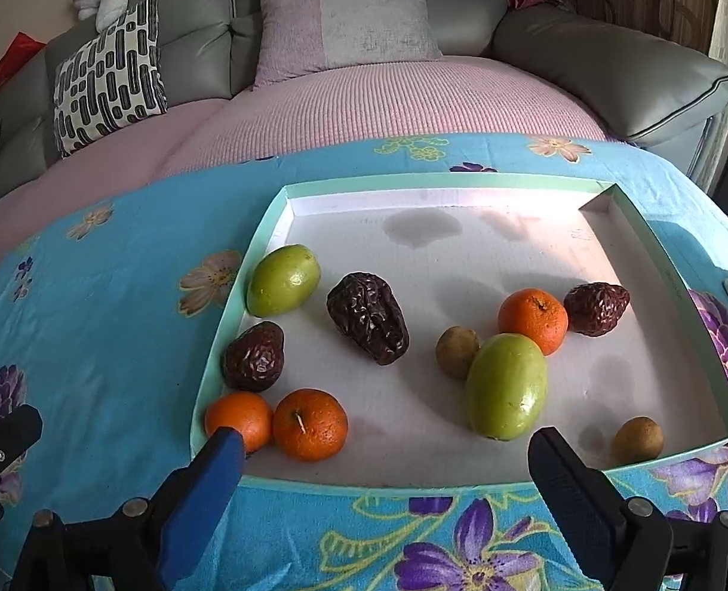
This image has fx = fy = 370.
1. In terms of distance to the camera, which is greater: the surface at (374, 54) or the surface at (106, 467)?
surface at (374, 54)
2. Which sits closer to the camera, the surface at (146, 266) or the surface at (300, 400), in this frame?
surface at (300, 400)
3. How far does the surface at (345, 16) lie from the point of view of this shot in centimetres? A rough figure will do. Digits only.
63
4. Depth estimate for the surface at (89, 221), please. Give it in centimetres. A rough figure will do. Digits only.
41
